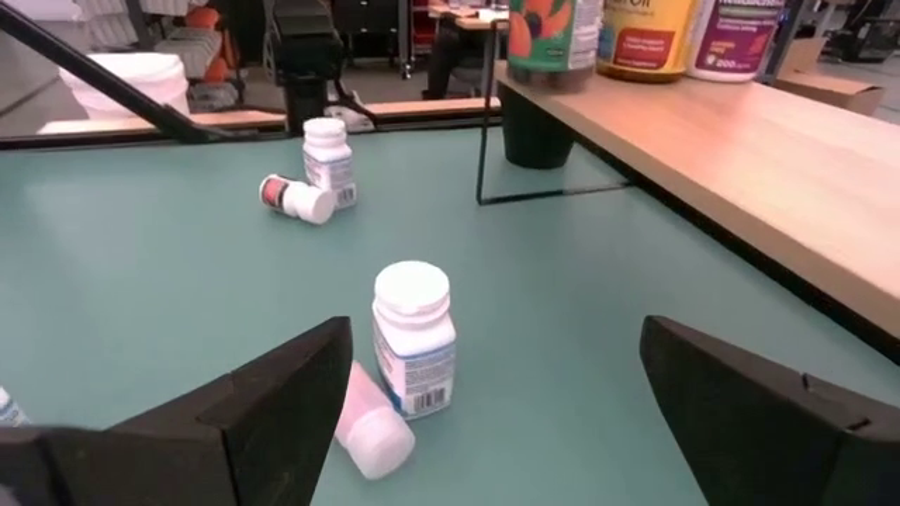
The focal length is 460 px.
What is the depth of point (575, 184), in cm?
53.5
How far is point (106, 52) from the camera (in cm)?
207.6
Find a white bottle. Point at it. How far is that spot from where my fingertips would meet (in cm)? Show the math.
Where the fingertips would meet: pixel (496, 332), depth ≈ 10.9 cm
White bottle: pixel (411, 307), depth ≈ 22.7 cm
Forward = object depth − fingertip depth = 22.7 − 10.9 = 11.8 cm
Right of the fingertips ≈ -3.1 cm
Down from the fingertips ≈ 0.8 cm
Total distance = √(forward² + right² + down²) = √(11.8² + (-3.1)² + 0.8²) = 12.2 cm
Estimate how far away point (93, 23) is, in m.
2.000
